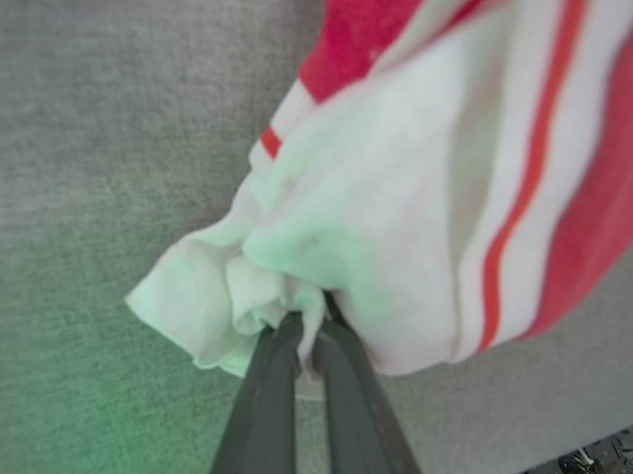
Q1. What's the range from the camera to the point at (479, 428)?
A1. Roughly 136 mm

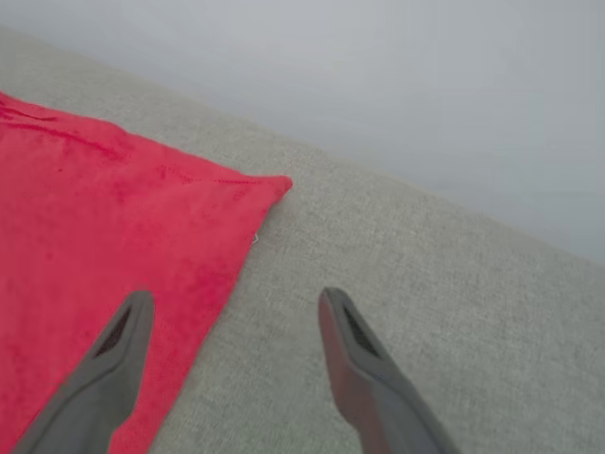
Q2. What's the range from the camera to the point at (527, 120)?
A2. Roughly 371 mm

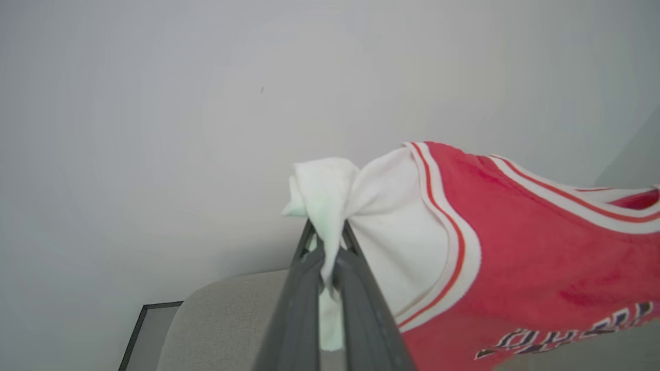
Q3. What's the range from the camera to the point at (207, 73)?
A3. Roughly 360 mm

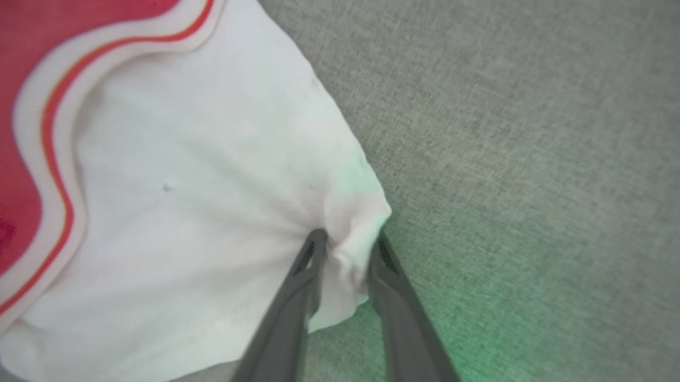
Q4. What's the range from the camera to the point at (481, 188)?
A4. Roughly 87 mm

